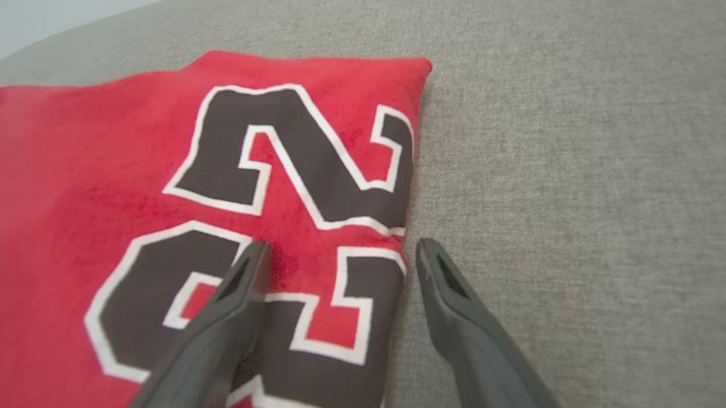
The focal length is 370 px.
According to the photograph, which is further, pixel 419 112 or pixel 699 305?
pixel 419 112

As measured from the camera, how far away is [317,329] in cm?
8.7

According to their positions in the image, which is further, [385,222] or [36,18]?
[36,18]

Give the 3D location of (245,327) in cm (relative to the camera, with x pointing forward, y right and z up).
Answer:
(8.2, -2.7, -2.9)

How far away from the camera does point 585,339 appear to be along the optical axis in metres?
0.087

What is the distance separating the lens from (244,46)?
227 millimetres

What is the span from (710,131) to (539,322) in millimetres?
78

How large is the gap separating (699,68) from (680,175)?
0.153 ft

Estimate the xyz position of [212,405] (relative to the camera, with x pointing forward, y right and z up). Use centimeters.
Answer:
(6.6, -2.9, -3.9)

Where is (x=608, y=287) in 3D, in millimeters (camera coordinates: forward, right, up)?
(92, 63, -21)

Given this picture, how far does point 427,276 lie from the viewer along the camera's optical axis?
0.312 ft

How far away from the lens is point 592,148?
115 millimetres

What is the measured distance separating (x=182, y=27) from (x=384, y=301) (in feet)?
0.957

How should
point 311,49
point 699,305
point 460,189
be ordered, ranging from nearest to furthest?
point 699,305, point 460,189, point 311,49

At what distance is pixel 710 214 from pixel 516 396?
7.8 centimetres

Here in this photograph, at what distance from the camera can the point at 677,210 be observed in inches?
3.84

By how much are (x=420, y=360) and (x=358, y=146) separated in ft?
0.213

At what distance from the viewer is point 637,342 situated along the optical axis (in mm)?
83

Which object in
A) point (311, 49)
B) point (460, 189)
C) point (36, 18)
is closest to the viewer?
point (460, 189)

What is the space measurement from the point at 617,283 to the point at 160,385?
0.106m

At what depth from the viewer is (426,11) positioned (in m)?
0.188

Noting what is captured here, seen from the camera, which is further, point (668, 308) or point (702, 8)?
point (702, 8)

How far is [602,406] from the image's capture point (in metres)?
0.078
